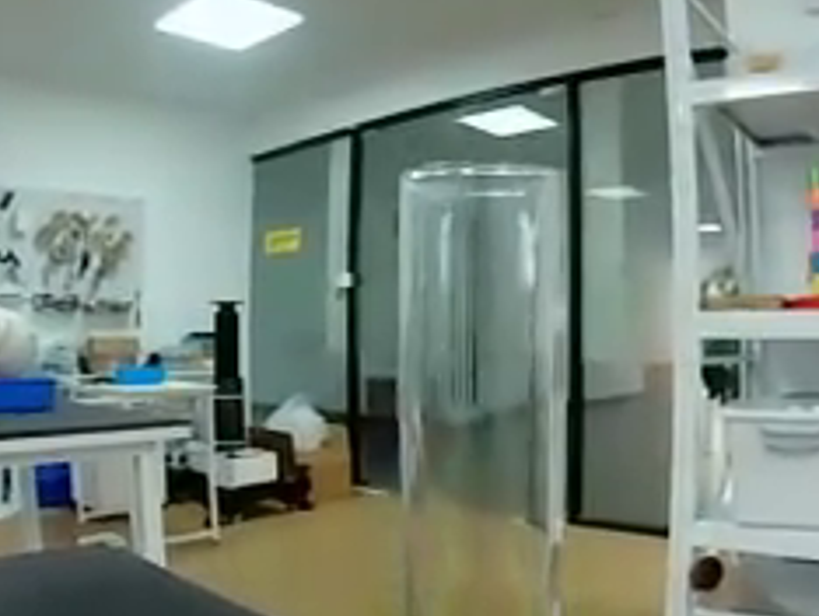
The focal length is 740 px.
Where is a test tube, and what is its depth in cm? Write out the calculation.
Location: (477, 225)
Edges: (407, 579), (558, 579)
Size in pixels = 558 − 407 = 151 px
True size ≈ 2.1 cm
Distance from the camera = focal length × true size / size in pixels = 740 × 2.1 / 151 = 10.3 cm
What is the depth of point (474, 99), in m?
4.105
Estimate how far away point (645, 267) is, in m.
3.430
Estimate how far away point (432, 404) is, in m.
0.098
